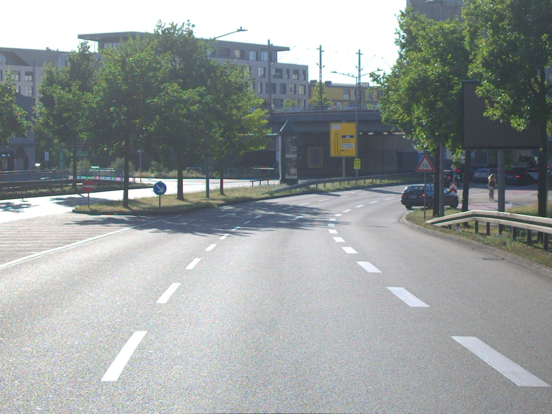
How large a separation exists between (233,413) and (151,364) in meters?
2.20

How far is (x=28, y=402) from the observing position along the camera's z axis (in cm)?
825

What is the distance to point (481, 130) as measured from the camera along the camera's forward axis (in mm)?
36774

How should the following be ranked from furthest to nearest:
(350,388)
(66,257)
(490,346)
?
(66,257), (490,346), (350,388)

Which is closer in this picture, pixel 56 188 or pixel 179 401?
pixel 179 401

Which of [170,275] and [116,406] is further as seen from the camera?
[170,275]

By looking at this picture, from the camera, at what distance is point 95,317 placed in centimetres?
1355

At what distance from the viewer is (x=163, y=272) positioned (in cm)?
2018

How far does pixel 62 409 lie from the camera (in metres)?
8.11

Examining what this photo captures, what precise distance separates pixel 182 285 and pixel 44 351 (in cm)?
716

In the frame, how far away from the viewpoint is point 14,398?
27.6 ft

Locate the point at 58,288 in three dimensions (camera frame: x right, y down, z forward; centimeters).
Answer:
(-308, 116, 1674)

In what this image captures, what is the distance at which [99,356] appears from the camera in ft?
34.1

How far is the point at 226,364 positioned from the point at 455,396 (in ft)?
7.17

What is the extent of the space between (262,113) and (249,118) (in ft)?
37.8

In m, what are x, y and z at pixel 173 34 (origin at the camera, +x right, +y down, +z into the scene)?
(-5.62, -9.44, 64.92)

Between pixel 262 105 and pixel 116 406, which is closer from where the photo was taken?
pixel 116 406

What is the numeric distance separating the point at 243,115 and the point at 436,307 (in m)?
49.8

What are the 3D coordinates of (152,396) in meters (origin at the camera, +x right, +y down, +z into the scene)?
(-0.90, 1.37, 8.60)

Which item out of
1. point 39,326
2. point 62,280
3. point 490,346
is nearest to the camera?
point 490,346

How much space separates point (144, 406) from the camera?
8.21 m

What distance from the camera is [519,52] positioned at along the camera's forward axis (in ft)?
90.6

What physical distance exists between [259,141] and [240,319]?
6142cm
